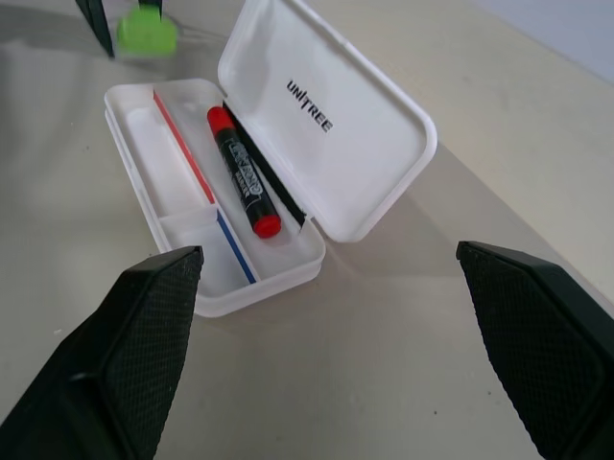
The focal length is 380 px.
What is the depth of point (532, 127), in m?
0.399
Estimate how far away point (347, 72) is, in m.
0.220
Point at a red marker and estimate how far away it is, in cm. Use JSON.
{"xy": [265, 220], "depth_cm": 22.8}
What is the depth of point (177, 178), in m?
0.257
